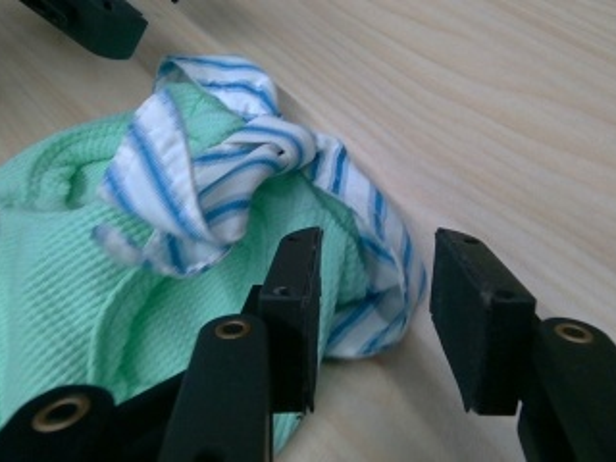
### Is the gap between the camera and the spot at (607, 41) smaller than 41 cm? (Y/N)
Y.

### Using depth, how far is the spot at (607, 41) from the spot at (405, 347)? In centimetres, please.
Around 16.1 cm.

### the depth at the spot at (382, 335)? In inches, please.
Depth: 5.1 in.

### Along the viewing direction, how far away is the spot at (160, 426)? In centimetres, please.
About 6.3 cm from the camera.

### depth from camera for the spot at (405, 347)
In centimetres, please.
That's 13.1 cm.

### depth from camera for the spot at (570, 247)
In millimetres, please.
The camera is 136 mm from the spot at (570, 247).

